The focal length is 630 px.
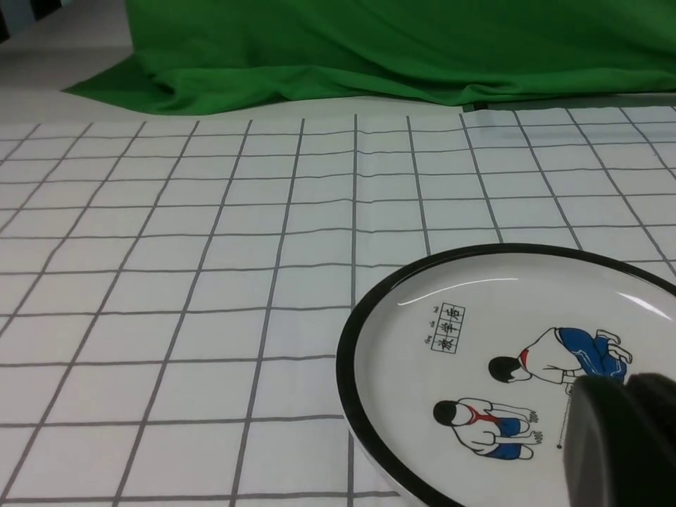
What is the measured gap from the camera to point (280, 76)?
609 mm

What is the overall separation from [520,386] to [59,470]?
0.664ft

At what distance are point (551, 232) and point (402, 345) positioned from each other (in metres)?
0.153

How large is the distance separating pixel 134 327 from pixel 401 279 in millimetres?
145

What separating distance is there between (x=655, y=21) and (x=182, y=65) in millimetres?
437

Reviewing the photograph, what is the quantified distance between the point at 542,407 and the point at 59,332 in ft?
0.817

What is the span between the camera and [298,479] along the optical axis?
0.261 metres

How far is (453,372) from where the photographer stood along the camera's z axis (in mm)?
298

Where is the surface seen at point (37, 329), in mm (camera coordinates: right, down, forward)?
(-159, 41, 349)

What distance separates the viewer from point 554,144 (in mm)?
510

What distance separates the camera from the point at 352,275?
0.376 m

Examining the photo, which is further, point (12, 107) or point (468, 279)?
point (12, 107)

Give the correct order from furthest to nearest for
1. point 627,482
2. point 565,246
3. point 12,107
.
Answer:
point 12,107, point 565,246, point 627,482

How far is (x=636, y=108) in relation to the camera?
560 mm

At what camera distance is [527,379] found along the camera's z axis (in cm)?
29.3

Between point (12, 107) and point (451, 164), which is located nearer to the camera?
point (451, 164)

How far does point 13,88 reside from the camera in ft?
2.174

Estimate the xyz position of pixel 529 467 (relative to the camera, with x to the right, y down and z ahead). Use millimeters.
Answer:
(77, 86, 253)

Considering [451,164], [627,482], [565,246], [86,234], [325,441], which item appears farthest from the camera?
[451,164]

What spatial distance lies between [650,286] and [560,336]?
0.055m

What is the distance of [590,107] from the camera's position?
1.857 feet

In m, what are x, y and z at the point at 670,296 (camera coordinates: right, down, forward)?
(0.167, 0.021, 0.312)

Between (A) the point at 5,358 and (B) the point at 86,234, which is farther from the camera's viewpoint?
(B) the point at 86,234
